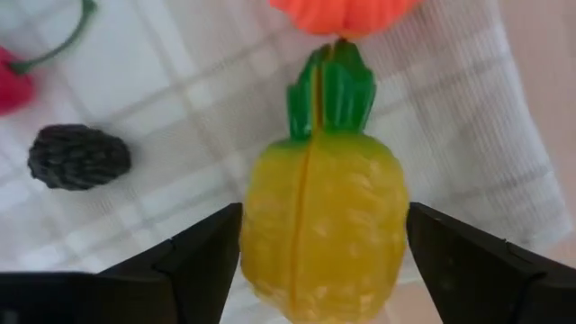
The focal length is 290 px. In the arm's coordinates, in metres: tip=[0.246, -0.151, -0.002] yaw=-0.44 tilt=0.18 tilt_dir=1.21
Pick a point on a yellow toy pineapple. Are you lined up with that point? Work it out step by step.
Yellow toy pineapple: pixel (321, 224)
Going straight down, the gripper lands at: (317, 215)
Gap right in the picture ≈ -0.002 m
Gap up in the picture ≈ 0.010 m, ignoring height (the point only appears below the landing spot because of the viewpoint)
Picture right, in the arm's axes = (cos(yaw), sin(yaw)) = (cos(-0.44), sin(-0.44)) = (0.905, -0.426)
Picture up, in the arm's axes = (-sin(yaw), cos(yaw)) = (0.426, 0.905)
Move = gap right × picture right + gap up × picture up = -0.002 × (0.905, -0.426) + 0.010 × (0.426, 0.905) = (0.002, 0.010) m
Target = tip + move = (0.246, -0.151) + (0.002, 0.010) = (0.248, -0.141) m
Length of the move = √(0.002² + 0.010²) = 0.010 m
Lined up (within 0.02 m)? 0.010 < 0.02, so yes
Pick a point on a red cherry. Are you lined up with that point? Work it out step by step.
Red cherry: pixel (13, 76)
Going straight down, the gripper lands at: (317, 215)
Gap right in the picture ≈ -0.098 m
Gap up in the picture ≈ 0.050 m
Picture right, in the arm's axes = (cos(yaw), sin(yaw)) = (cos(-0.44), sin(-0.44)) = (0.905, -0.426)
Picture up, in the arm's axes = (-sin(yaw), cos(yaw)) = (0.426, 0.905)
Move = gap right × picture right + gap up × picture up = -0.098 × (0.905, -0.426) + 0.050 × (0.426, 0.905) = (-0.067, 0.087) m
Target = tip + move = (0.246, -0.151) + (-0.067, 0.087) = (0.179, -0.064) m
Length of the move = √((-0.067)² + 0.087²) = 0.110 m
Lined up (within 0.02 m)? 0.110 ≥ 0.02, so no
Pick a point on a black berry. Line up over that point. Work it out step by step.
Black berry: pixel (78, 155)
Going straight down, the gripper lands at: (317, 215)
Gap right in the picture ≈ -0.075 m
Gap up in the picture ≈ 0.025 m
Picture right, in the arm's axes = (cos(yaw), sin(yaw)) = (cos(-0.44), sin(-0.44)) = (0.905, -0.426)
Picture up, in the arm's axes = (-sin(yaw), cos(yaw)) = (0.426, 0.905)
Move = gap right × picture right + gap up × picture up = -0.075 × (0.905, -0.426) + 0.025 × (0.426, 0.905) = (-0.057, 0.055) m
Target = tip + move = (0.246, -0.151) + (-0.057, 0.055) = (0.189, -0.096) m
Length of the move = √((-0.057)² + 0.055²) = 0.079 m
Lined up already (within 0.02 m)? 0.079 ≥ 0.02, so no
